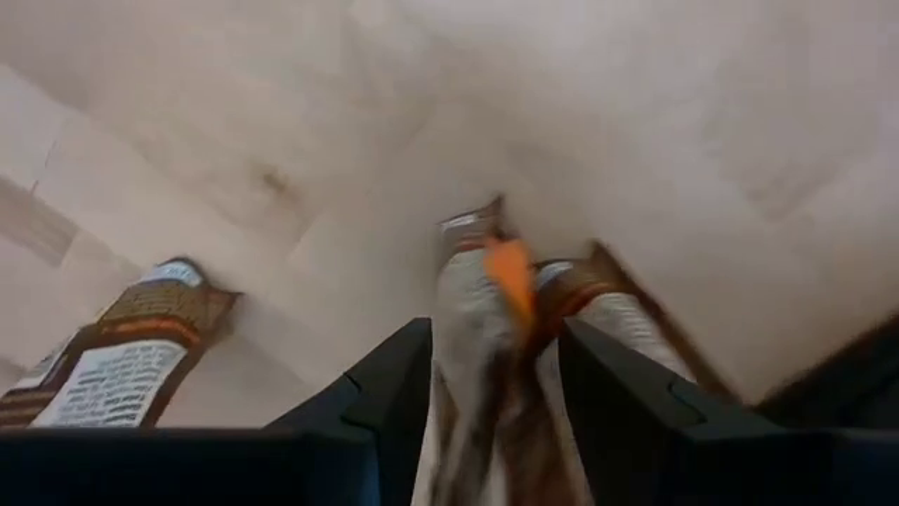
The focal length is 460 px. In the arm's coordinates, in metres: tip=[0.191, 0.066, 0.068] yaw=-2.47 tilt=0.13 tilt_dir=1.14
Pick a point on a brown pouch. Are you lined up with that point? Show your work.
Brown pouch: at (483, 316)
Where the gripper would land: (497, 306)
Error right in the image ≈ -0.004 m
Error up in the image ≈ -0.002 m
Image right, in the arm's axes = (cos(yaw), sin(yaw)) = (cos(-2.47), sin(-2.47)) = (-0.783, -0.622)
Image up, in the arm's axes = (-sin(yaw), cos(yaw)) = (0.622, -0.783)
Move = error right * image right + error up * image up = -0.004 * (-0.783, -0.622) + (-0.002) * (0.622, -0.783) = (0.002, 0.004) m
Target = tip + move = (0.191, 0.066) + (0.002, 0.004) = (0.193, 0.070) m
Distance to move = sqrt(0.002^2 + 0.004^2) = 0.004 m
Lined up (within 0.02 m)? 0.004 < 0.02, so yes
